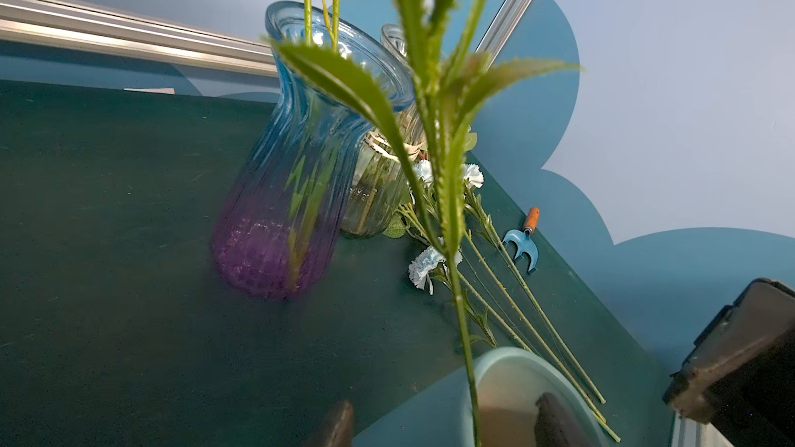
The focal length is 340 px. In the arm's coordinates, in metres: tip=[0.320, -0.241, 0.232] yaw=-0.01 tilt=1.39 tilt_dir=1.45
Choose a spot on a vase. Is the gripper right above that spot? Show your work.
Vase: pixel (276, 230)
Going straight down, the gripper lands: below the picture
Gap right in the picture ~ -0.073 m
Gap up in the picture ~ 0.152 m
Picture right, in the arm's axes = (cos(yaw), sin(yaw)) = (cos(-0.01), sin(-0.01)) = (1.000, -0.010)
Picture up, in the arm's axes = (-sin(yaw), cos(yaw)) = (0.010, 1.000)
Move = gap right * picture right + gap up * picture up = -0.073 * (1.000, -0.010) + 0.152 * (0.010, 1.000) = (-0.071, 0.153) m
Goal = tip + move = (0.320, -0.241) + (-0.071, 0.153) = (0.249, -0.088) m
Length of the move = sqrt((-0.071)**2 + 0.153**2) = 0.169 m
Lined up (within 0.02 m)? 0.169 >= 0.02, so no
